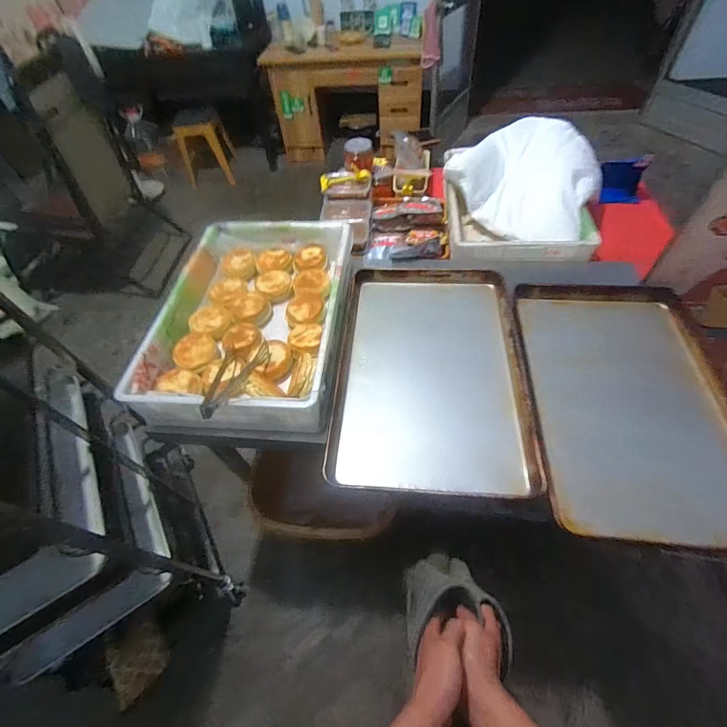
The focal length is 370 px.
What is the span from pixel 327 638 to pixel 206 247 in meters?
1.338

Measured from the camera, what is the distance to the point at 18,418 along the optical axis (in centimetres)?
82.1

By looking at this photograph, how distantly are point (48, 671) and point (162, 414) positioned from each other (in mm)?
910

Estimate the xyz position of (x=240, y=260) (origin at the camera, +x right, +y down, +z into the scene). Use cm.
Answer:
(-35.2, -30.1, 107.1)

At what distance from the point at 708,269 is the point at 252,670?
5.884 feet

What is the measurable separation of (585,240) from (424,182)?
595 mm

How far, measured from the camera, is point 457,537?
1.372 meters

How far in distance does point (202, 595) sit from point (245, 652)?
24.0 centimetres

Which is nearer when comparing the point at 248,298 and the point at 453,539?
the point at 248,298

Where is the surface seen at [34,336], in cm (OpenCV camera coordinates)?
(-88.7, -7.9, 102.4)

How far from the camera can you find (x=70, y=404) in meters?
1.106

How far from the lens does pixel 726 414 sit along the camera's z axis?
760 millimetres

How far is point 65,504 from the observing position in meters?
0.875

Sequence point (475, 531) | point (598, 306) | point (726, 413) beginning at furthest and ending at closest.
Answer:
point (475, 531)
point (598, 306)
point (726, 413)

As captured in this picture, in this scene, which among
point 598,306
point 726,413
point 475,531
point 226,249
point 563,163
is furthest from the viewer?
point 475,531

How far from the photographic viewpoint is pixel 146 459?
146.5 centimetres

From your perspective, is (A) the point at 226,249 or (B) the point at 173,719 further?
(B) the point at 173,719

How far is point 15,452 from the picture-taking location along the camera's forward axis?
832 millimetres

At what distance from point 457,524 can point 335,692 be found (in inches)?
25.84

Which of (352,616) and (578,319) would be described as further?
(352,616)

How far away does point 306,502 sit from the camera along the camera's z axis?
3.595 ft

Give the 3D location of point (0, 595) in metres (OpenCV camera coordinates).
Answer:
(-0.717, 0.453, 0.779)

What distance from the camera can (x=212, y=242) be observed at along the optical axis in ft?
3.363
